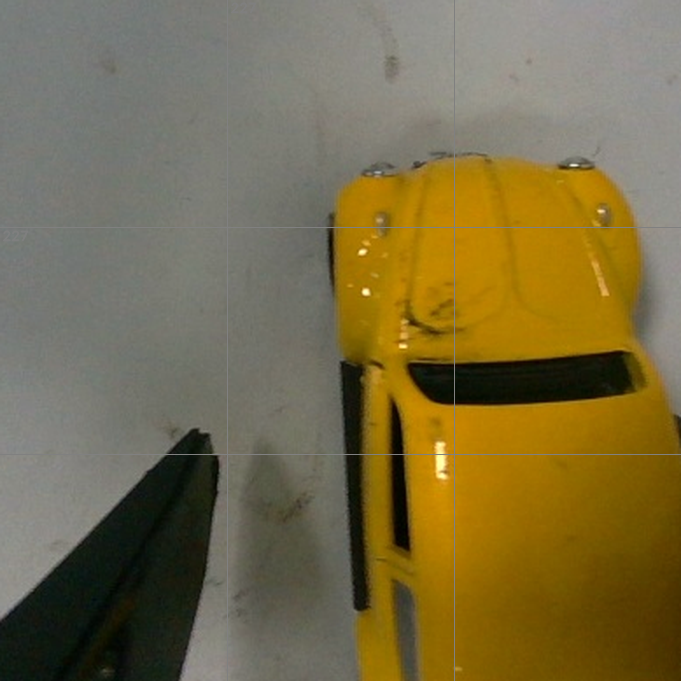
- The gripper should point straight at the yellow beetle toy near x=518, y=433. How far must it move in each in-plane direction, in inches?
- right 0.5 in, up 0.5 in
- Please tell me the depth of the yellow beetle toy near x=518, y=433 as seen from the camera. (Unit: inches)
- approx. 3.3 in
